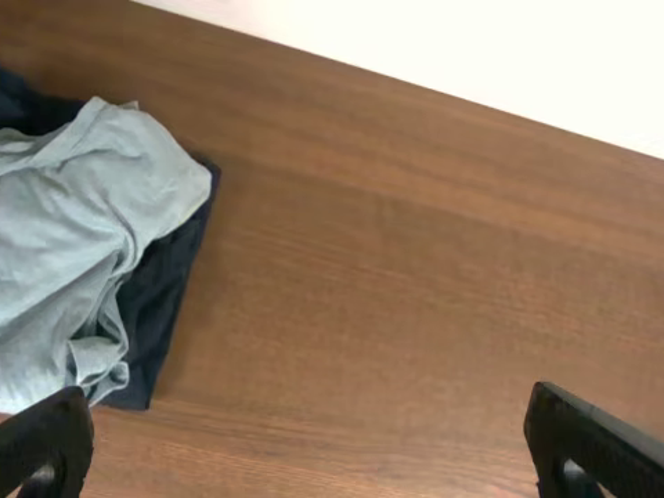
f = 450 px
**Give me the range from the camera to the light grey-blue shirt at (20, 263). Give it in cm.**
30.9

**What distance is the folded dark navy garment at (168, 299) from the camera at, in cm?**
38.3

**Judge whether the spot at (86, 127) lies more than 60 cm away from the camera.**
No.

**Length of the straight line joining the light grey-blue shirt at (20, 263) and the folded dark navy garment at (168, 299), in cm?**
11.5

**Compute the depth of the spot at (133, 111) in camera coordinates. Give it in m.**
0.348

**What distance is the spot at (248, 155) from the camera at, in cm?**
46.5

